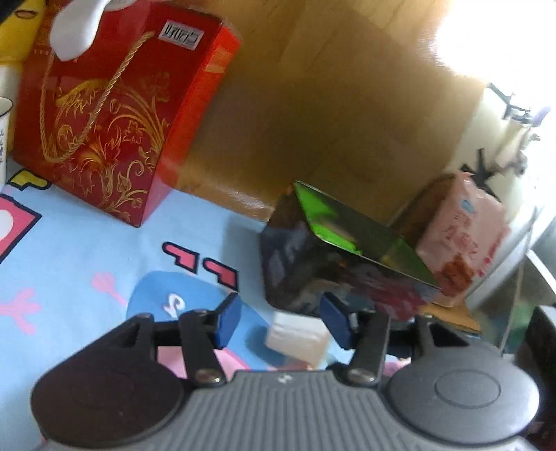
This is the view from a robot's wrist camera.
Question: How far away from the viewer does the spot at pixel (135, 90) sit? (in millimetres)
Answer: 150

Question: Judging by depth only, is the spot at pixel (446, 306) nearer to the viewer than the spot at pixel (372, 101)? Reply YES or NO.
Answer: NO

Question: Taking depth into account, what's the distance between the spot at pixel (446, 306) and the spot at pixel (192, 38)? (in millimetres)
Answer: 574

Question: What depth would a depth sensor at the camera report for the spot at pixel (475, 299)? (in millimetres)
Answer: 596

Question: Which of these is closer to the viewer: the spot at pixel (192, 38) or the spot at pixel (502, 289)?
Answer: spot at pixel (192, 38)

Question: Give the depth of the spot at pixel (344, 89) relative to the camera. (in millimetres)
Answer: 275

